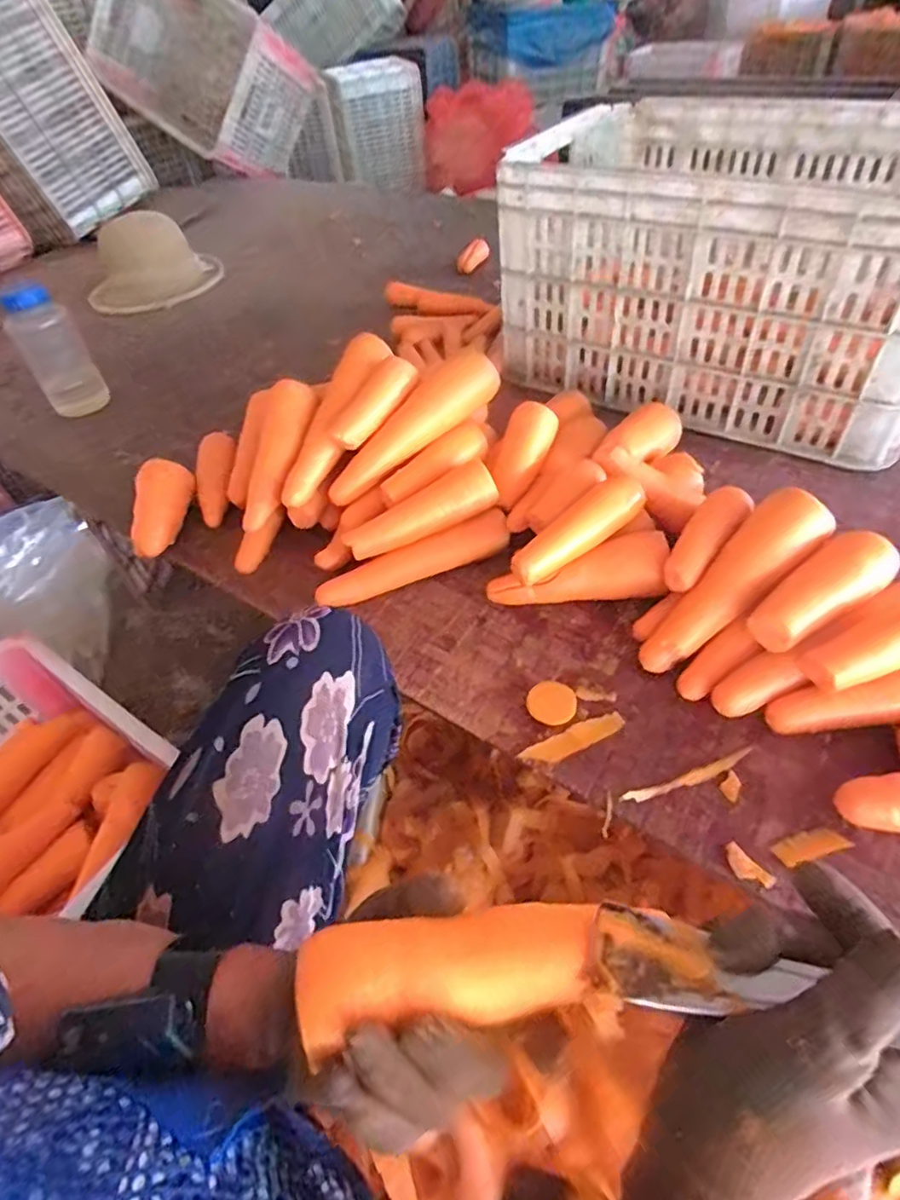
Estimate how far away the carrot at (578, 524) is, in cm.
56.0
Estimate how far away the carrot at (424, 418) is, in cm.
64.2
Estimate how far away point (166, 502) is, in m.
0.664
